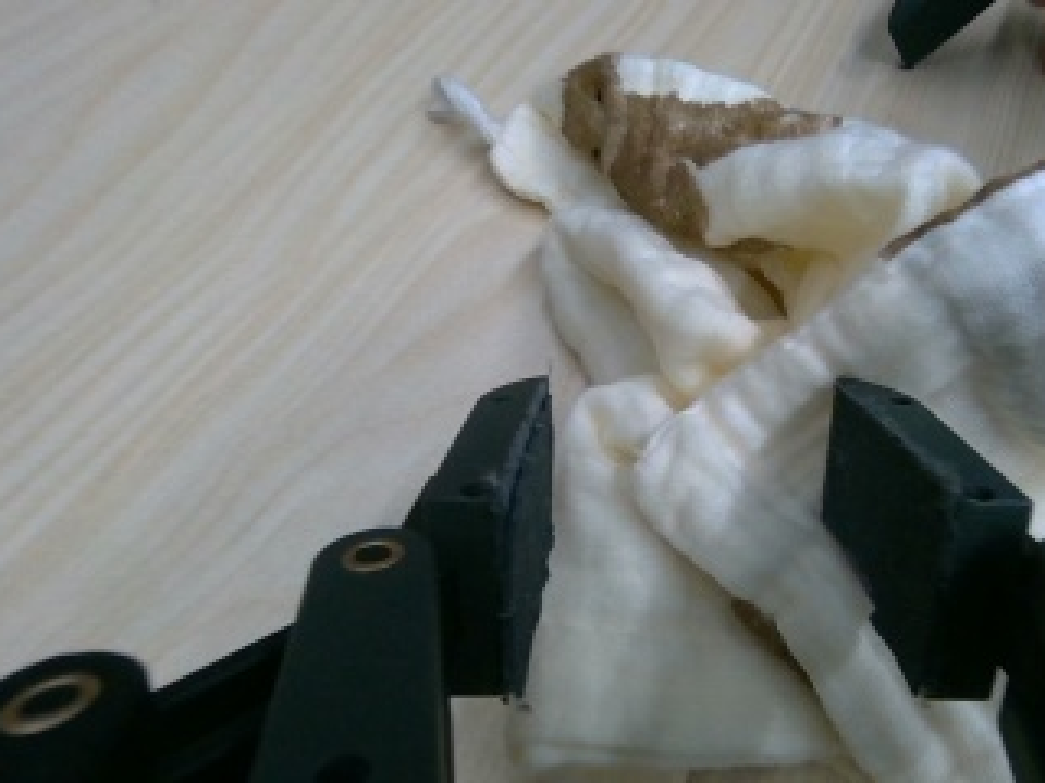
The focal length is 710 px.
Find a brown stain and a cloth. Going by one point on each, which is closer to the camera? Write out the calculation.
Brown stain: pixel (648, 138), depth ≈ 15.7 cm
Cloth: pixel (690, 660), depth ≈ 10.3 cm
Compare the depths: 10.3 < 15.7
Closer: cloth
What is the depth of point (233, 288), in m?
0.16
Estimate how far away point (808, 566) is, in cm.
9.9
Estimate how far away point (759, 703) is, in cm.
10.2
